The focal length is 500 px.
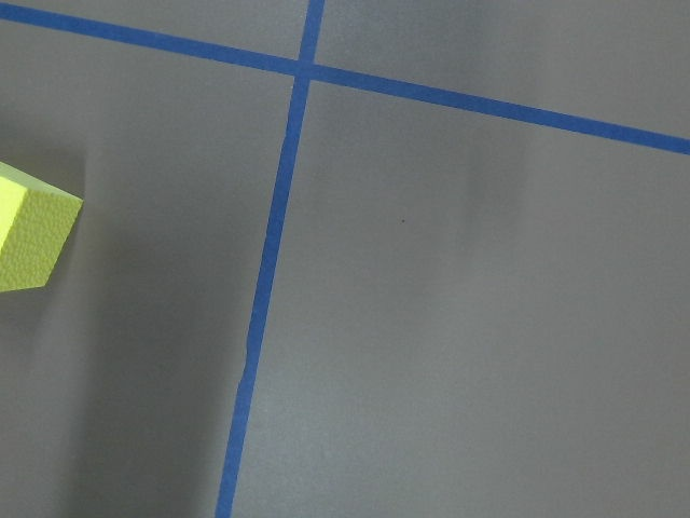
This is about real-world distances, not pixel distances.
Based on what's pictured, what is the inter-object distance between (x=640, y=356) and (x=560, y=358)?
0.06 metres

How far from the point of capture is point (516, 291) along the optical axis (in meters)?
0.33

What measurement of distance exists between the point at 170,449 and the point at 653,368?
325 mm

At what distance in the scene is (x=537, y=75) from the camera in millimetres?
325

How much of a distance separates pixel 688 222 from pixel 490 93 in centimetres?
16.0

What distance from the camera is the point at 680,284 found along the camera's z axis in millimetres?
334

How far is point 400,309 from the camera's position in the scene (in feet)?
1.07

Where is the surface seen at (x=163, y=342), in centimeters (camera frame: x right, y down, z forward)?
(-11.7, 5.5, 31.9)

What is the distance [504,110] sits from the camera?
1.066ft

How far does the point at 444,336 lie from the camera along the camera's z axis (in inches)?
12.90

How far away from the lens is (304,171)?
320 millimetres

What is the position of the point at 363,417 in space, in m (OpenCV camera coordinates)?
(0.012, 0.105, 0.326)

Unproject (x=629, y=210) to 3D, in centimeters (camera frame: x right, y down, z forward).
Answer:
(18.9, -3.1, 33.1)

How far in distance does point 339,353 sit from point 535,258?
0.472 ft

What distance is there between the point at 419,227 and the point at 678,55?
20.8cm

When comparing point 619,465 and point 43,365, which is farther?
point 619,465

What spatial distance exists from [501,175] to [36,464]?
0.35 m

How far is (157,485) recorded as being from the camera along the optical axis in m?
0.32

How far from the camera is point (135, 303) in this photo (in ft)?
1.04
